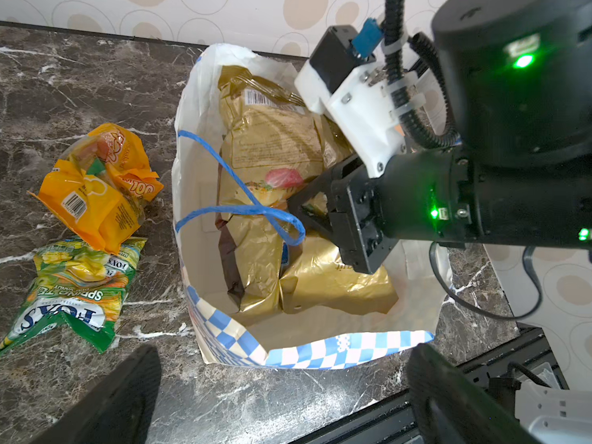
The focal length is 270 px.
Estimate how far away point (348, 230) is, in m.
0.177
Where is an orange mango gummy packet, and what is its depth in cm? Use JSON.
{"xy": [101, 183], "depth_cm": 33.6}
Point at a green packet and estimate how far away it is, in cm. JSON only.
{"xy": [79, 286], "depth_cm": 33.2}
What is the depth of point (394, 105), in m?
0.170
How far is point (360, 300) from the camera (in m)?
0.245
